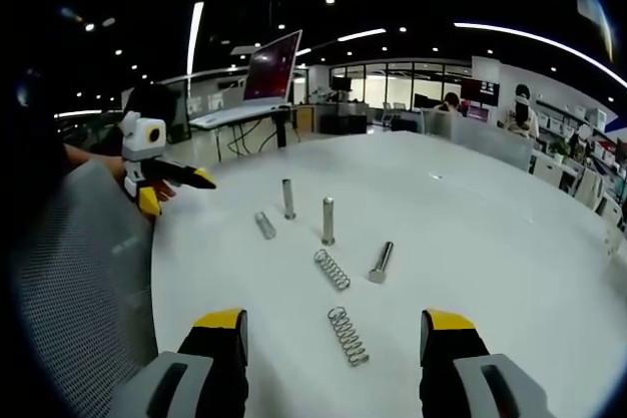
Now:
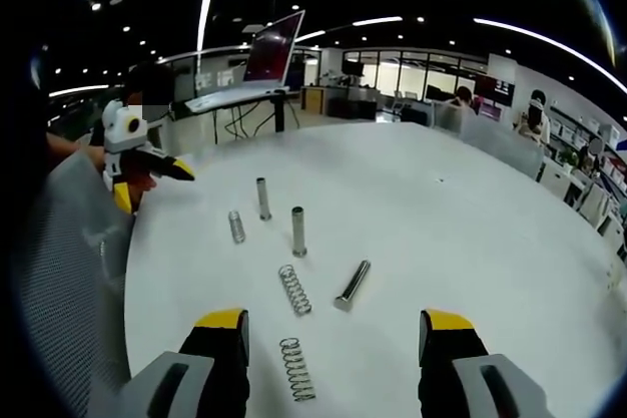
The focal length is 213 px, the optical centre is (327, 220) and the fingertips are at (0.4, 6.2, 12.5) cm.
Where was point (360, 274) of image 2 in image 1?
[387, 252]
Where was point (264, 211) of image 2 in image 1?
[289, 210]
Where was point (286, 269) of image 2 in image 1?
[321, 253]
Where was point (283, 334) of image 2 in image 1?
[329, 306]
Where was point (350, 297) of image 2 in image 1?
[382, 268]
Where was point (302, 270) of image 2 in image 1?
[335, 254]
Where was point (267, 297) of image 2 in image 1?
[303, 281]
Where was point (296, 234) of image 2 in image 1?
[326, 224]
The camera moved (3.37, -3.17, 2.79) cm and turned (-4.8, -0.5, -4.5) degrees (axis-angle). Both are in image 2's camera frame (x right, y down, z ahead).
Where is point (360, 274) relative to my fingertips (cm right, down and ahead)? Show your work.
Same point in image 1: (387, 252)
Lens distortion: small
With the camera's turn undone = (387, 252) rotated by (4.8, 0.5, 4.5) degrees = (386, 239)
Shift in y = 239 − 274 = -35 px
Pixels from centre = 239 − 220 = 19 px
Depth = (focal length × move down − pixels from centre × move ahead) ÷ shift = (213 × (-3.17) − 19 × 2.79) ÷ (-35) = (-675.21 − 53.01) ÷ (-35) = -728.22 ÷ (-35) = 20.8 cm
Right of the camera ≈ 3.3 cm
Down from the camera ≈ 5.5 cm
From the fingertips = (right, down, depth) − fingertips = (3.3, 5.5, 20.8) − (0.4, 6.2, 12.5) = (2.9, -0.7, 8.3) cm
Would closing now pinch that exact spot? no
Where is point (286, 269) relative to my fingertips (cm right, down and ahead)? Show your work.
Same point in image 1: (321, 253)
Lens distortion: small
With the camera's turn undone = (321, 253) rotated by (4.8, 0.5, 4.5) degrees = (321, 234)
Shift in x = 321 − 286 = 35 px
Pixels from centre = 321 − 327 = -6 px
Depth = (focal length × move right − pixels from centre × move ahead) ÷ shift = (213 × 3.37 − (-6) × 2.79) ÷ 35 = (717.81 − (-16.74)) ÷ 35 = 734.55 ÷ 35 = 21.0 cm
Right of the camera ≈ -4.1 cm
Down from the camera ≈ 5.0 cm
From the fingertips = (right, down, depth) − fingertips = (-4.1, 5.0, 21.0) − (0.4, 6.2, 12.5) = (-4.5, -1.2, 8.5) cm
Would closing now pinch that exact spot? no
